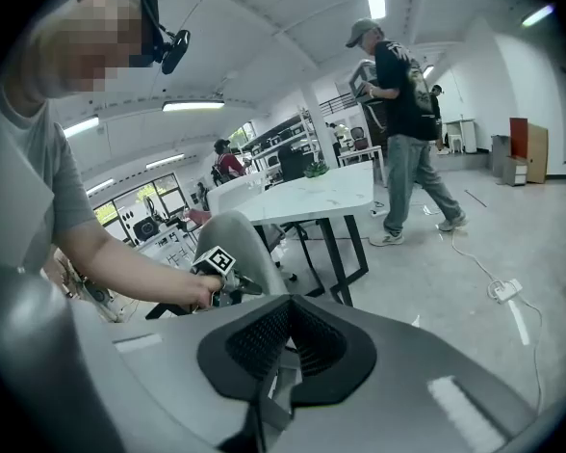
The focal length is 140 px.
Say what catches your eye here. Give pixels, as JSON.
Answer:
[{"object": "white ceiling", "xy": [274, 41]}, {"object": "person", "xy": [403, 129]}]

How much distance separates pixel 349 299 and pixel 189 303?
22.94 inches

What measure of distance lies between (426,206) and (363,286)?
1396 millimetres

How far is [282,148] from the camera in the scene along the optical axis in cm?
176.7

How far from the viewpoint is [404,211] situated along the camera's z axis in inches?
38.10

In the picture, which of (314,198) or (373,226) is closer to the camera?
(314,198)

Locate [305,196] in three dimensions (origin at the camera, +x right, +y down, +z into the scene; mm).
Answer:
(67, -91, 426)

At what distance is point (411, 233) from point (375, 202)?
920mm

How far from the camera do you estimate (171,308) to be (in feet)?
1.389

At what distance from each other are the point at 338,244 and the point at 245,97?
3.915 m

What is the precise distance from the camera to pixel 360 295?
820 mm

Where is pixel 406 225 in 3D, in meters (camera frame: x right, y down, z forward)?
(1.259, -0.010, 1.198)

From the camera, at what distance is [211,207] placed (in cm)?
68.2

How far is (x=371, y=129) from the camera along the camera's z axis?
455.6 cm

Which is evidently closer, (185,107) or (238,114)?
(185,107)

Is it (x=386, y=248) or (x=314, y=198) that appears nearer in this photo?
(x=314, y=198)

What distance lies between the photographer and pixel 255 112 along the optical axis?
3389 millimetres

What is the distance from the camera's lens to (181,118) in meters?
2.476
